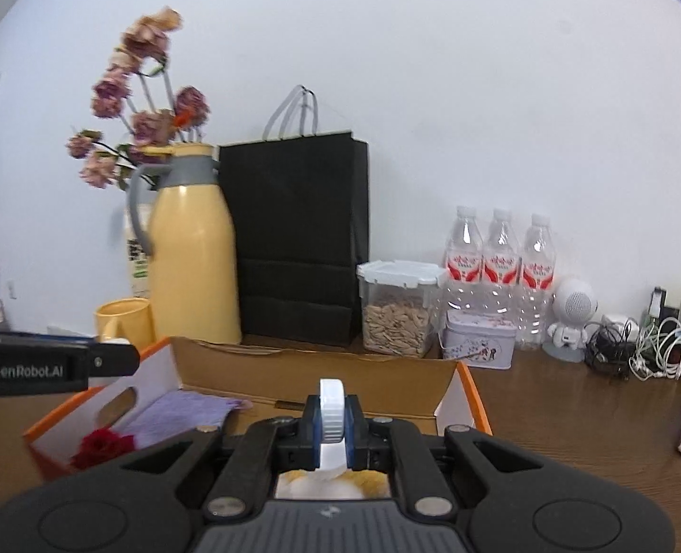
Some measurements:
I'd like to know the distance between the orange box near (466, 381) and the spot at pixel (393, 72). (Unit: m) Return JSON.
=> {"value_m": 0.534}
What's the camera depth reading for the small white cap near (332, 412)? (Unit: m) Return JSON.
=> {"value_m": 0.113}
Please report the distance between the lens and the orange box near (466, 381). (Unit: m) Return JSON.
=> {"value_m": 0.288}
